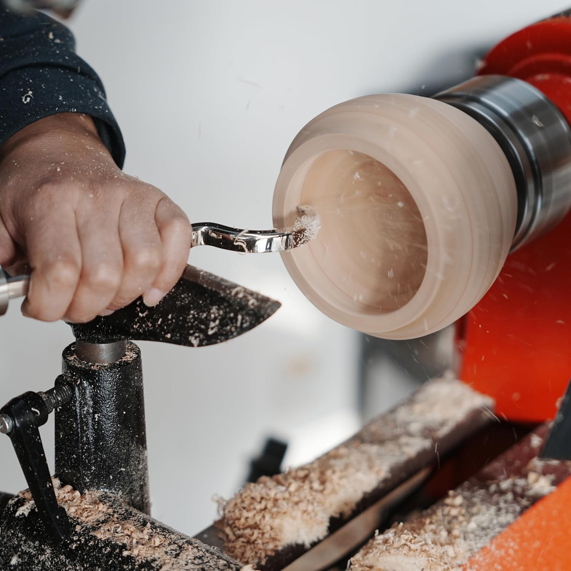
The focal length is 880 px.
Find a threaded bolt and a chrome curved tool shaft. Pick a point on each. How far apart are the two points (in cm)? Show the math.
Threaded bolt: at (57, 396), depth ≈ 56.9 cm
Chrome curved tool shaft: at (259, 236), depth ≈ 58.5 cm
Gap across the image ≈ 16.6 cm
Depth gap = 58.5 - 56.9 = 1.6 cm
Total distance = √(gap across the image² + depth gap²) = √(16.6² + 1.6²) = 16.7 cm
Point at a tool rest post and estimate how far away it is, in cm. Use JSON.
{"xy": [105, 429], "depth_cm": 58.8}
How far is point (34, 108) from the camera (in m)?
0.68
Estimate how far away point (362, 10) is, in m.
0.86
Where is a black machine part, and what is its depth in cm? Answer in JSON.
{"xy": [184, 315], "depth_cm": 53.9}
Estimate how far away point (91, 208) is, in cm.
54.6
